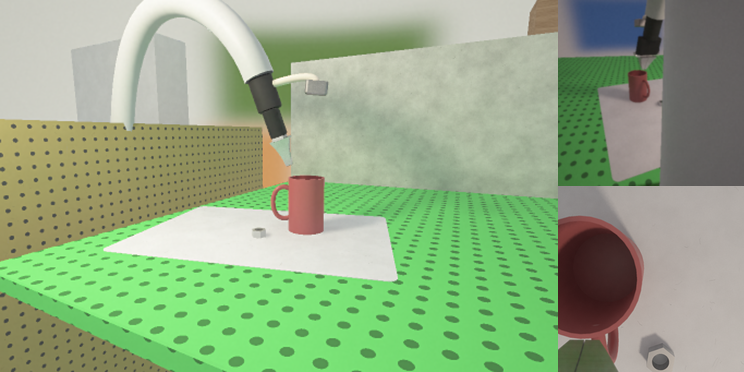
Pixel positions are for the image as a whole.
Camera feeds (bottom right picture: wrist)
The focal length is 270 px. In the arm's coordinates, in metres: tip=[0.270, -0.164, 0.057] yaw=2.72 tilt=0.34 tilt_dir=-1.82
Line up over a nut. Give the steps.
Nut: at (660, 350)
Spot straight below the gripper: (595, 334)
Error right in the image ≈ 0.045 m
Error up in the image ≈ -0.046 m
Image right, in the arm's axes = (cos(yaw), sin(yaw)) = (cos(2.72), sin(2.72)) = (-0.912, 0.409)
Image up, in the arm's axes = (-sin(yaw), cos(yaw)) = (-0.409, -0.912)
Move = error right × image right + error up × image up = 0.045 × (-0.912, 0.409) + (-0.046) × (-0.409, -0.912) = (-0.022, 0.060) m
Goal = tip + move = (0.270, -0.164) + (-0.022, 0.060) = (0.248, -0.104) m
Length of the move = √((-0.022)² + 0.060²) = 0.064 m
Lined up before moving (within 0.02 m)? 0.064 ≥ 0.02, so no
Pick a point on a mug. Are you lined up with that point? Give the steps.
Mug: at (582, 279)
Spot straight below the gripper: (595, 334)
Error right in the image ≈ -0.033 m
Error up in the image ≈ 0.022 m
Image right, in the arm's axes = (cos(yaw), sin(yaw)) = (cos(2.72), sin(2.72)) = (-0.912, 0.409)
Image up, in the arm's axes = (-sin(yaw), cos(yaw)) = (-0.409, -0.912)
Move = error right × image right + error up × image up = -0.033 × (-0.912, 0.409) + 0.022 × (-0.409, -0.912) = (0.021, -0.034) m
Goal = tip + move = (0.270, -0.164) + (0.021, -0.034) = (0.291, -0.198) m
Length of the move = √(0.021² + (-0.034)²) = 0.040 m
Lined up (within 0.02 m)? 0.040 ≥ 0.02, so no
